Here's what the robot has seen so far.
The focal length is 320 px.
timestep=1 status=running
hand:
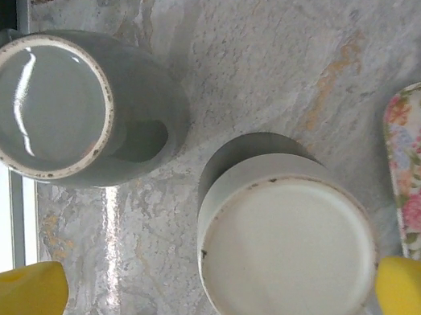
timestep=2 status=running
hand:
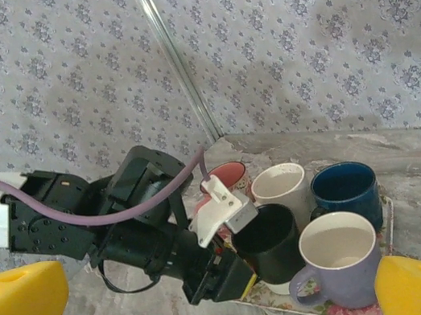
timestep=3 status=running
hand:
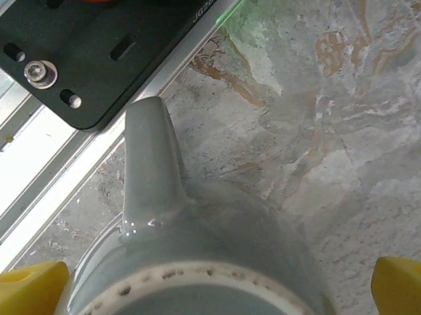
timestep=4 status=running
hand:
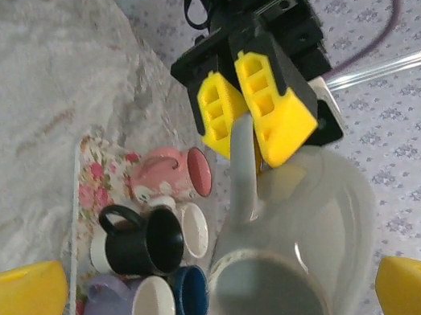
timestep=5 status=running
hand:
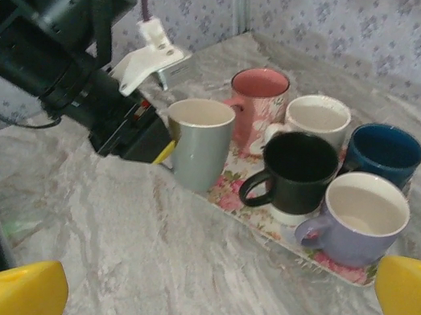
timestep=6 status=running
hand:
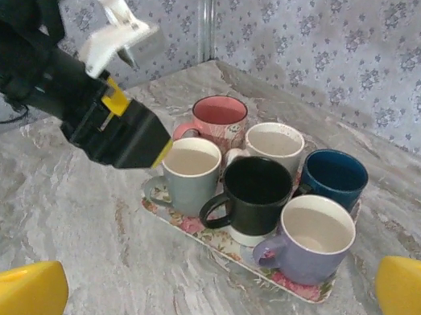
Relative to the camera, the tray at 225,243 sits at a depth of forty-four centimetres.
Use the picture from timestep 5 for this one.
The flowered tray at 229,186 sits forty-eight centimetres from the camera.
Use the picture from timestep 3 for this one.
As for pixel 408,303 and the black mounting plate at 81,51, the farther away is the black mounting plate at 81,51.
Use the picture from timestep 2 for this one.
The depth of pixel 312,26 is sixty-four centimetres.
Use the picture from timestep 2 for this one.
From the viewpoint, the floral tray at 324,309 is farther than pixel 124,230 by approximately eight centimetres.
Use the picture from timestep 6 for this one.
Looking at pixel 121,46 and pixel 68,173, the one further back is pixel 68,173.
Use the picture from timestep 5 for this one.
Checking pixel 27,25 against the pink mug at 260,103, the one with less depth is pixel 27,25.
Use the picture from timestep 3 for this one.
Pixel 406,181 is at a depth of sixteen centimetres.
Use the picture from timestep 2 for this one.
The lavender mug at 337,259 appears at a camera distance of forty-two centimetres.
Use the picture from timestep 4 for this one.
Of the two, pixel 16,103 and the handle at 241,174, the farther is pixel 16,103.
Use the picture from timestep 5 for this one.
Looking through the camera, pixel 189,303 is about thirty-six centimetres away.
